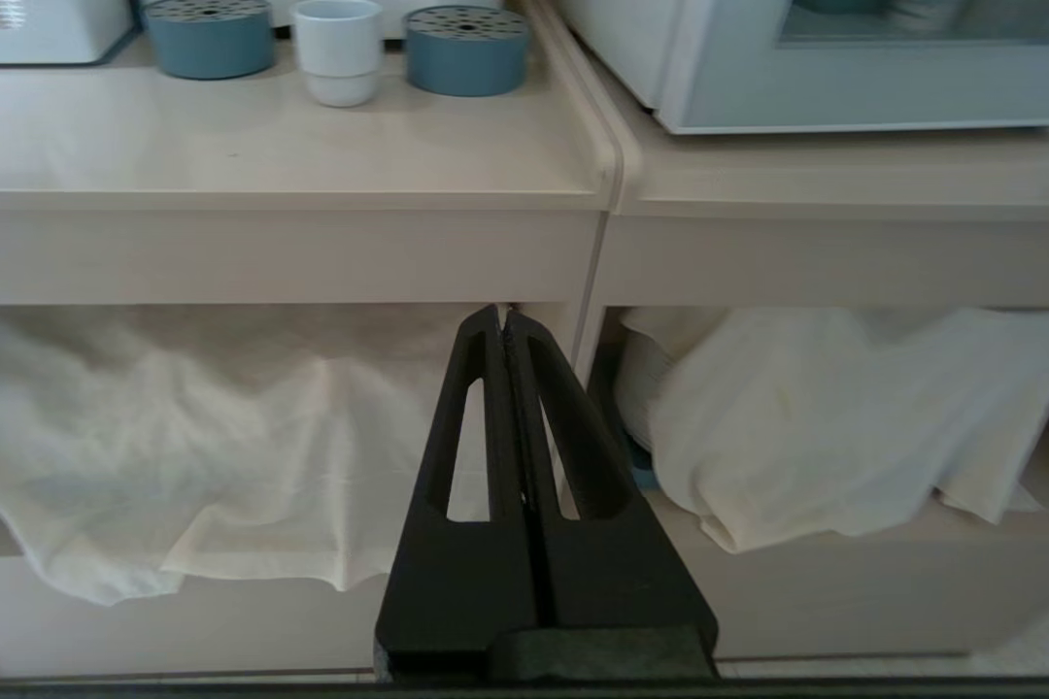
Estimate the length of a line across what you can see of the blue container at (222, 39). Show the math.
Actual span ≈ 11.1 cm
Opposite edges: (151, 39), (273, 39)
Span in pixels = 273 − 151 = 122 px
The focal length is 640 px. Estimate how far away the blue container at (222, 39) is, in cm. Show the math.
Depth = focal length × actual span / span in pixels = 640 × 11.1 / 122 = 58.2 cm
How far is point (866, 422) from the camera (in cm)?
75.2
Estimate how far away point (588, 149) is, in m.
0.463
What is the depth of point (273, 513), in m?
0.763
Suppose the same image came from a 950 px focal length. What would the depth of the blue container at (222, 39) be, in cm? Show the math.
Depth = focal length × actual span / span in pixels = 950 × 11.1 / 122 = 86.4 cm
